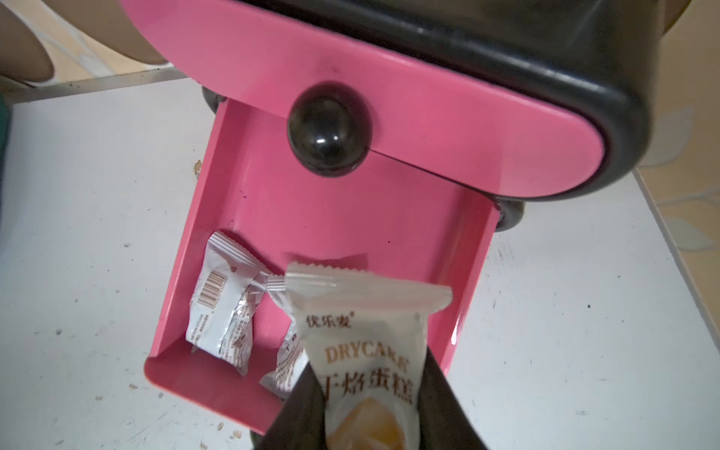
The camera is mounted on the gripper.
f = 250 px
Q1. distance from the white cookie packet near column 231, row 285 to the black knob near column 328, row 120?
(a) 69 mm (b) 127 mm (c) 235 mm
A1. (b) 127 mm

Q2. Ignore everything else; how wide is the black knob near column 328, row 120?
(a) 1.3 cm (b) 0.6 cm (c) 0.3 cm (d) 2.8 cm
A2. (d) 2.8 cm

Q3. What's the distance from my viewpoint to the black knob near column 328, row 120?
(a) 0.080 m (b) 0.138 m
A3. (a) 0.080 m

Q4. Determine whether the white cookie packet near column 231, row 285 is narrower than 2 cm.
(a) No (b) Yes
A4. (a) No

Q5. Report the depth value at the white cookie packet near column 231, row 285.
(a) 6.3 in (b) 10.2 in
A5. (a) 6.3 in

